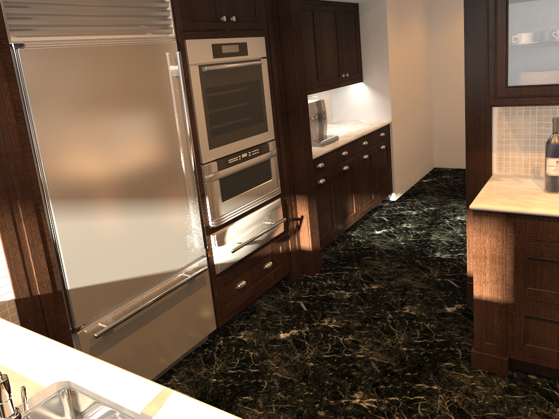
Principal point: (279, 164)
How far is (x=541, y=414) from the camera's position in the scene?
86.4 inches

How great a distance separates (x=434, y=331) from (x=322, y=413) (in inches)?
36.8

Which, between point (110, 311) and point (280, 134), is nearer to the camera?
point (110, 311)

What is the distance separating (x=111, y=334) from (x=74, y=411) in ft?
3.36

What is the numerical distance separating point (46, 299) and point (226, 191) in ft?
3.96

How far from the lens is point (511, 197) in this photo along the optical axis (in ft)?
7.84

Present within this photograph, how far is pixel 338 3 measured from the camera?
4.72m

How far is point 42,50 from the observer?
197cm

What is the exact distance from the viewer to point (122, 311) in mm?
2363

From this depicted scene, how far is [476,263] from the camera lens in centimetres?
242

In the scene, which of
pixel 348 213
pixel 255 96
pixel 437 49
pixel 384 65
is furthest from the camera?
pixel 437 49

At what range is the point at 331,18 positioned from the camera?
4.63 m

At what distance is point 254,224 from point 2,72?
5.93ft

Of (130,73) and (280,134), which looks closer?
(130,73)

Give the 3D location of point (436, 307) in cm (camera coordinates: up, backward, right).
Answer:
(-94, -316, 103)

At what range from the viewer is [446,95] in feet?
20.8

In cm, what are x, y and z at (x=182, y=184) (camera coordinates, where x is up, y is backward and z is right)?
(-11, -267, -54)

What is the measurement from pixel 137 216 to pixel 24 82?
0.83 m

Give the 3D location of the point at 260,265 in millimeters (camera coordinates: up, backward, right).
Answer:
(-705, -3348, -135)

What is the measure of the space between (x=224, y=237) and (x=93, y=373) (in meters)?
1.66

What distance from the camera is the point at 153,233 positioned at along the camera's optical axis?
2.51 metres

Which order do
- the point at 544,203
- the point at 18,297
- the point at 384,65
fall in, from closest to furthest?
the point at 18,297 → the point at 544,203 → the point at 384,65

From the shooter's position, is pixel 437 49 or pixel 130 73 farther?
pixel 437 49
